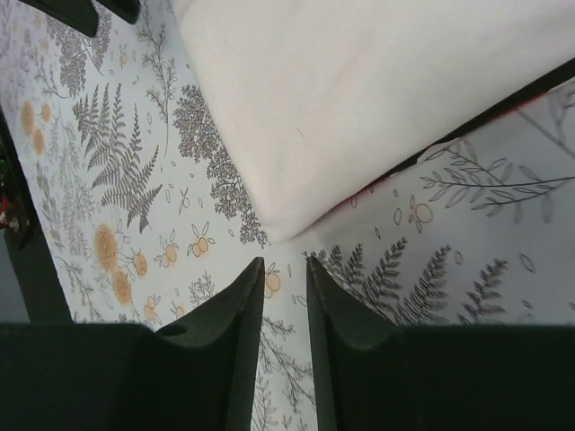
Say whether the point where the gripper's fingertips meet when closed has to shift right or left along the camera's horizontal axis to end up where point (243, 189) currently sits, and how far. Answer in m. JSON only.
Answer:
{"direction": "left", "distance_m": 0.024}

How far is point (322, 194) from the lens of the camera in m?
0.153

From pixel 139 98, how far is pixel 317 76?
0.554ft

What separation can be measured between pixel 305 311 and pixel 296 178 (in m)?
0.073

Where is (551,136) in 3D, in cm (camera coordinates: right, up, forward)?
(8.9, 2.8, 11.9)

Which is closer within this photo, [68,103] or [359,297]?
[359,297]

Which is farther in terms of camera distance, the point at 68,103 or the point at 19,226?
the point at 19,226

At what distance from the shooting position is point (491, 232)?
0.132 m

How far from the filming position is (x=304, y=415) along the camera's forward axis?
0.631 feet

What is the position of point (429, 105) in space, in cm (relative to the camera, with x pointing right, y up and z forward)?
(5.1, 4.1, 12.7)

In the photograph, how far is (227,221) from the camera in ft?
0.708

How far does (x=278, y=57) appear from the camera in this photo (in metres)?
0.162

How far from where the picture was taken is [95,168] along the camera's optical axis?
31.2 cm

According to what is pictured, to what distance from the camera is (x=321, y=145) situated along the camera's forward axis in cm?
14.8

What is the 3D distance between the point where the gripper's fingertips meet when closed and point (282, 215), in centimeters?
2.9

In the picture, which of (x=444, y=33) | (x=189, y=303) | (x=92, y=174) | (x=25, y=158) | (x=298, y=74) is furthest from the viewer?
(x=25, y=158)

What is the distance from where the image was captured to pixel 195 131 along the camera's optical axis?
0.228 metres

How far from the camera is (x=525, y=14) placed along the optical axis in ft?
0.355

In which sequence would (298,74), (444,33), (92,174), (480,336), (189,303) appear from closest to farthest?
1. (480,336)
2. (444,33)
3. (298,74)
4. (189,303)
5. (92,174)

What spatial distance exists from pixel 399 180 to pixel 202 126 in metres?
0.132

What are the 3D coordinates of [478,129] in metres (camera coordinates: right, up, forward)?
(0.072, 0.034, 0.131)

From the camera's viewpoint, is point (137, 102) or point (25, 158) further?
point (25, 158)

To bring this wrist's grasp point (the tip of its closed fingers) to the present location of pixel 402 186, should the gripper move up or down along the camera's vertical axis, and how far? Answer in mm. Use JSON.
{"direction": "up", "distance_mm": 33}

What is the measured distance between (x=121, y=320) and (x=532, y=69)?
12.81 inches

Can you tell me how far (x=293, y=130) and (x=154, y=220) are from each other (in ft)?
0.497

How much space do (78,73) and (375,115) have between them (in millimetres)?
304

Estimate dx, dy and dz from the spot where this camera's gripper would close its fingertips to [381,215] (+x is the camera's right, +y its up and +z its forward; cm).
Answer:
(4.3, 2.1, 0.8)
